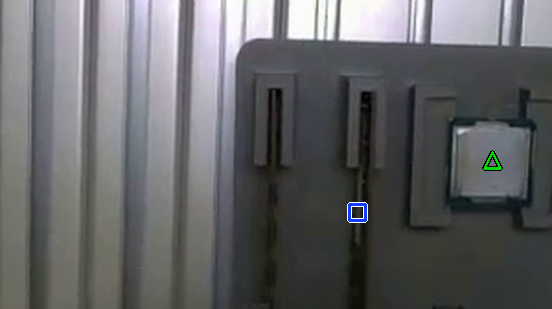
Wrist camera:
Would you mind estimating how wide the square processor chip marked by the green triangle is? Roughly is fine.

3 cm

